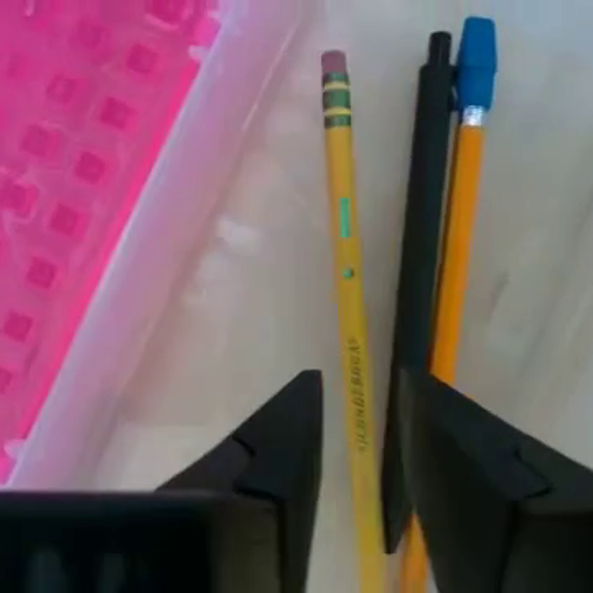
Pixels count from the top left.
Input: If this photo were flipped horizontally, which side of the yellow pencil at pixel column 345, row 247 would the blue cap at pixel column 476, row 66 appear on, left or right?
Output: left
Input: If you faced the camera, which of your ears, left or right, would be farther from the blue cap at pixel column 476, row 66?
Output: right
Input: Panning which way, right or left, would carry the black pen at pixel column 425, row 214 out of view before it ever reaches the centre?
Output: left
